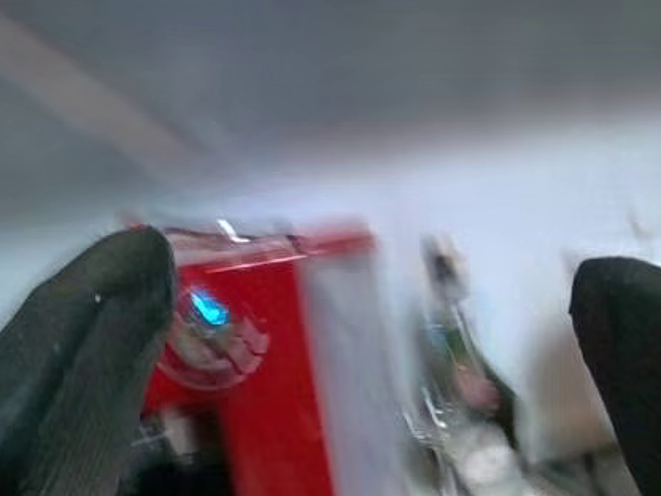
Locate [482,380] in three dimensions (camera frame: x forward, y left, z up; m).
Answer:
(0.599, -0.138, -0.119)

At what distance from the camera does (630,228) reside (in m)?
0.782

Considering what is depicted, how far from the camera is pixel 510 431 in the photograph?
604 millimetres

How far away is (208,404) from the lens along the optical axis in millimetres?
434

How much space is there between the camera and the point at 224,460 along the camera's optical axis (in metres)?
0.439

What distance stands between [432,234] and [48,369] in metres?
0.661

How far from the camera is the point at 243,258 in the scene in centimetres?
44.6

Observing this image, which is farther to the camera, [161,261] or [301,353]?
[301,353]

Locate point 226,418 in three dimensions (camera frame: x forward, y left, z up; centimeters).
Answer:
(43.7, 6.9, -11.2)

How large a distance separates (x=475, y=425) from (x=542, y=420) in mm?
163

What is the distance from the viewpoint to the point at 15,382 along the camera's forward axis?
6.2cm

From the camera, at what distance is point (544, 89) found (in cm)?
78.5

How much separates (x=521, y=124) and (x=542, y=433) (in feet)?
1.153

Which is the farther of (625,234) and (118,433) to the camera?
(625,234)

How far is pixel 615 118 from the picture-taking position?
0.796 m

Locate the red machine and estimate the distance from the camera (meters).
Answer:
(285, 406), 0.444 meters

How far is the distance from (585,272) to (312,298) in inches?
14.11

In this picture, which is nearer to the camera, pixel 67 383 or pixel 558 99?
pixel 67 383
